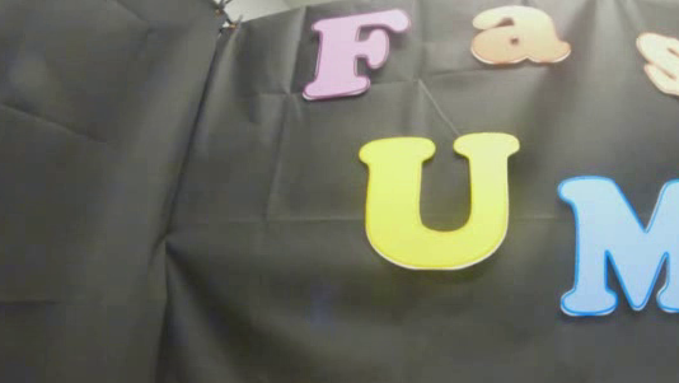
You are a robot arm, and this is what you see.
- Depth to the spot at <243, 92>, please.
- ~119.4 cm
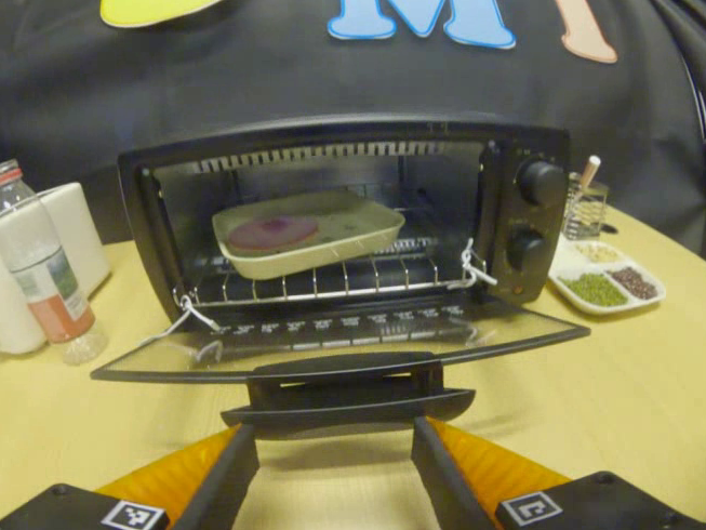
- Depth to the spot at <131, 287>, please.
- ~41.3 cm
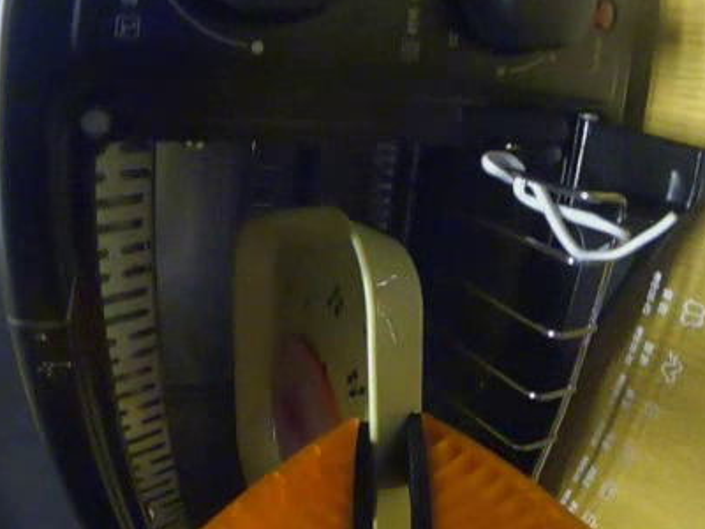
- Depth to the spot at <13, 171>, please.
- ~9.0 cm
